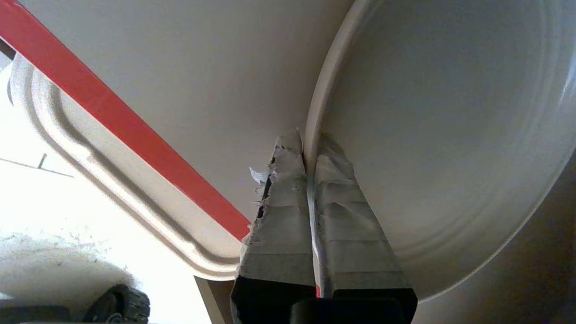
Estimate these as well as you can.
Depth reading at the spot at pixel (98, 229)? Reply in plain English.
Looks like 60.0 centimetres.
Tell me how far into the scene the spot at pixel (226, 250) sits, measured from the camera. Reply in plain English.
Approximately 25.3 centimetres.
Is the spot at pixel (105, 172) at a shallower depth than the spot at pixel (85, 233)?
yes
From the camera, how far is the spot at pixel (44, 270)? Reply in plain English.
Somewhere near 57.8 centimetres.
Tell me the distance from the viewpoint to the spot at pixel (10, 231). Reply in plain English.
The camera is 52.7 centimetres from the spot at pixel (10, 231).
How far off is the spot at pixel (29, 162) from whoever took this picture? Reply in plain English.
About 50.4 centimetres.
